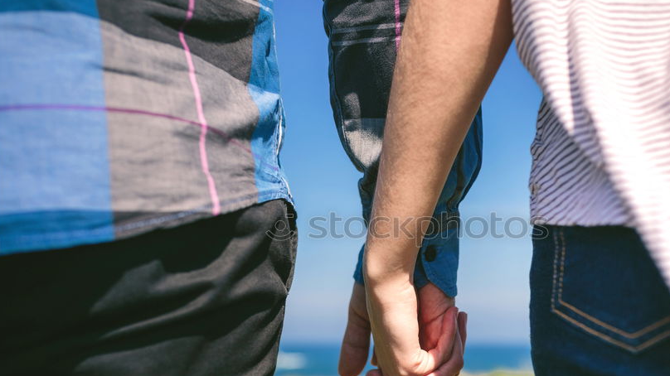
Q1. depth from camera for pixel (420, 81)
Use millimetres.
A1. That's 824 millimetres.

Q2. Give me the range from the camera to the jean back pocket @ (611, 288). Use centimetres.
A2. Roughly 70.9 centimetres from the viewpoint.

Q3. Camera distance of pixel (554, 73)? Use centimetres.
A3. Pixel (554, 73) sits about 71.8 centimetres away.

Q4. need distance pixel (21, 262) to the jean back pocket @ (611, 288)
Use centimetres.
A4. Roughly 59.6 centimetres in a straight line.

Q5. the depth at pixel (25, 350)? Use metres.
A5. About 0.692 metres.

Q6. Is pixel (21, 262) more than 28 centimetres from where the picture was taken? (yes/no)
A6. yes

